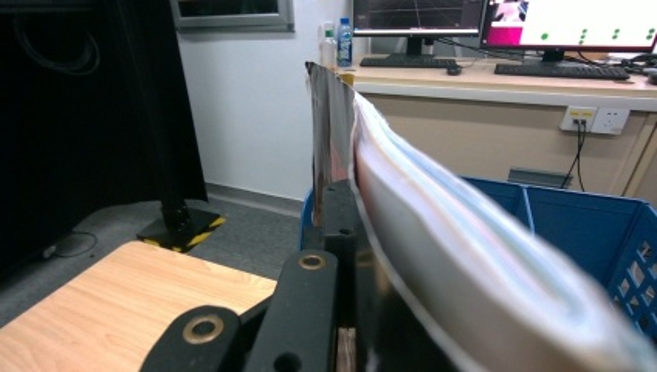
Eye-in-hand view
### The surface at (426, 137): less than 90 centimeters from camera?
no

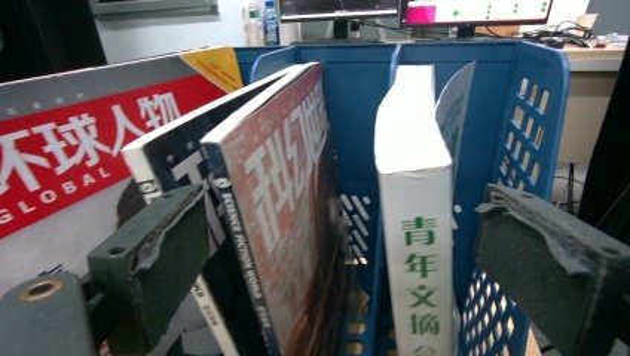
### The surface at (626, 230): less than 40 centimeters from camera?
no

